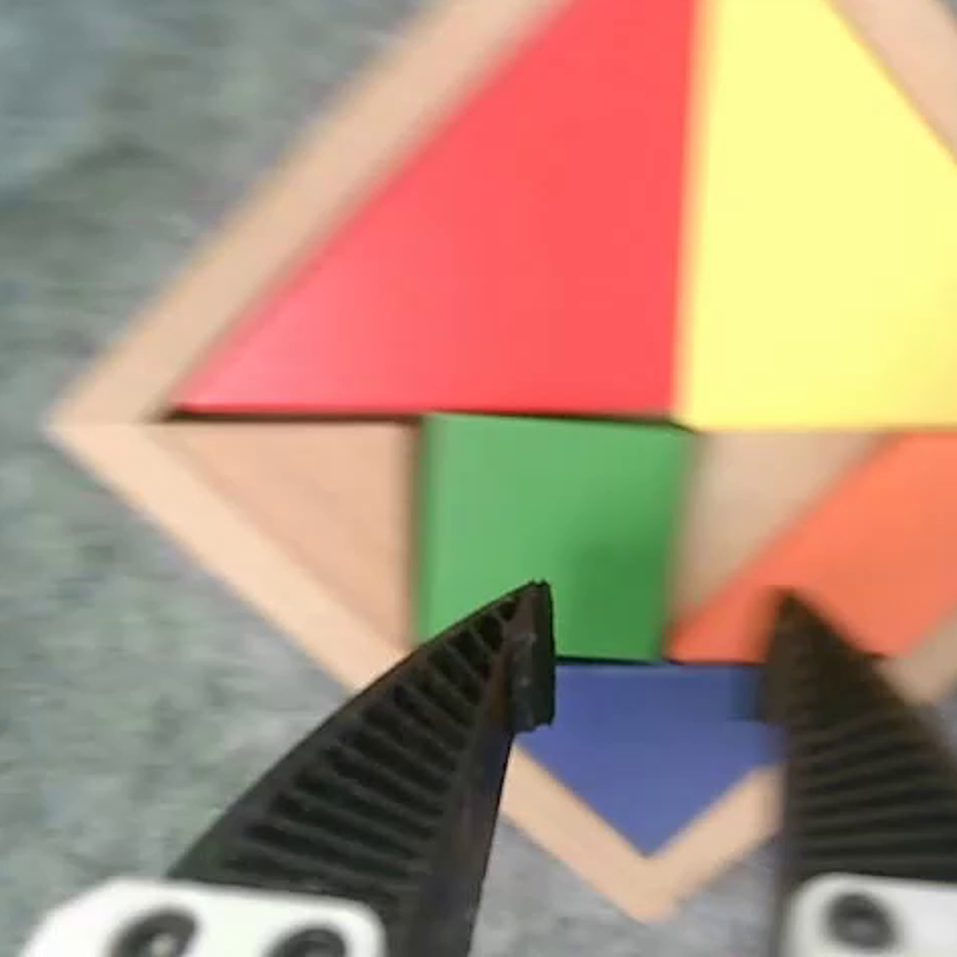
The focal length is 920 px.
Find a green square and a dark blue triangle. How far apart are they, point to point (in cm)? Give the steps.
Green square: at (569, 502), depth ~ 14.0 cm
Dark blue triangle: at (646, 739), depth ~ 15.2 cm
Difference in the image plane ~ 4.1 cm
Depth difference = 15.2 - 14.0 = 1.2 cm
Straight-line distance = sqrt(difference in the image plane**2 + depth difference**2) = sqrt(4.1**2 + 1.2**2) = 4.3 cm
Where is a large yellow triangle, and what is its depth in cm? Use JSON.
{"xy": [862, 290], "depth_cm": 13.5}
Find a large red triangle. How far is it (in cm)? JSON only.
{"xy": [502, 278], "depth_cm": 13.4}
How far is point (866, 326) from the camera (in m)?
0.137
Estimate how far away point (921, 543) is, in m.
0.146
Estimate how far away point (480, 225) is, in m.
0.133
